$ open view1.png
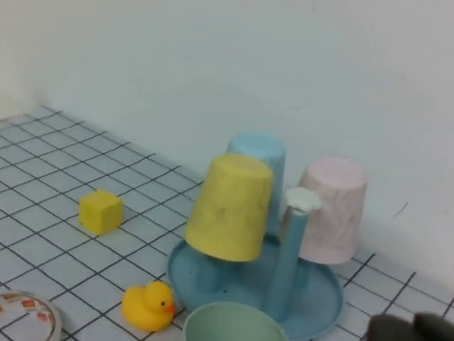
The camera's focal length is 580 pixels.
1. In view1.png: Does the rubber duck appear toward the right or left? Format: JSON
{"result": "left"}
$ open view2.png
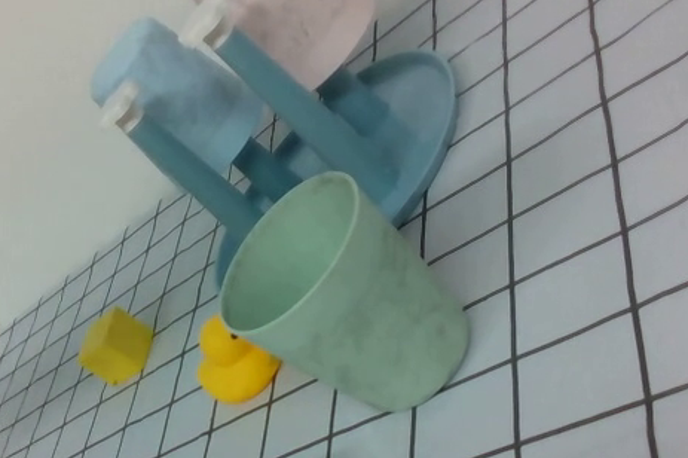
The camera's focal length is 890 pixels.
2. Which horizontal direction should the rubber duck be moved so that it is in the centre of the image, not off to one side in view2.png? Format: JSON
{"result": "right"}
